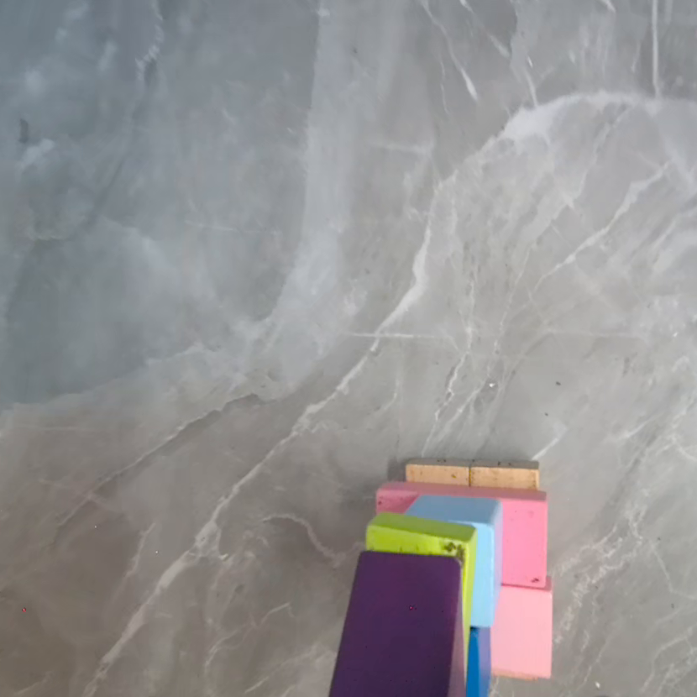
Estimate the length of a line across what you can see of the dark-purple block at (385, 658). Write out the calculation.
Real size ≈ 3.2 cm
Opposite edges: (338, 655), (462, 664)
Apparent size = √((462 − 338)² + (664 − 655)²) = 124 px
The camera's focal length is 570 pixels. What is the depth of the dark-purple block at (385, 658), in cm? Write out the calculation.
Depth = focal length × real size ÷ apparent size = 570 × 3.2 ÷ 124 = 14.7 cm
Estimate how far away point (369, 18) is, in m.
0.22
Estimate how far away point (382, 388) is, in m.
0.23
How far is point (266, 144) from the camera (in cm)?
24.0
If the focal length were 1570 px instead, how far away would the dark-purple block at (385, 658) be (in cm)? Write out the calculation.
Depth = focal length × real size ÷ apparent size = 1570 × 3.2 ÷ 124 = 40.5 cm
